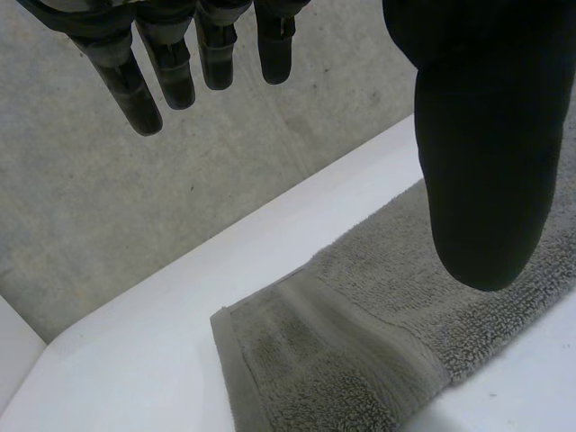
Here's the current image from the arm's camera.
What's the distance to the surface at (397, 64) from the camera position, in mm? 751 millimetres
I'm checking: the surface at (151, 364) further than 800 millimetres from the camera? no
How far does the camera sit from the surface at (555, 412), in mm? 147 millimetres
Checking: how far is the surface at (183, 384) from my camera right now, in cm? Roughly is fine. 29 centimetres
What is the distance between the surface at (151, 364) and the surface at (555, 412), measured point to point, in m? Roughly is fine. 0.32 metres
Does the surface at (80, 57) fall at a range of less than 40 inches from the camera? yes
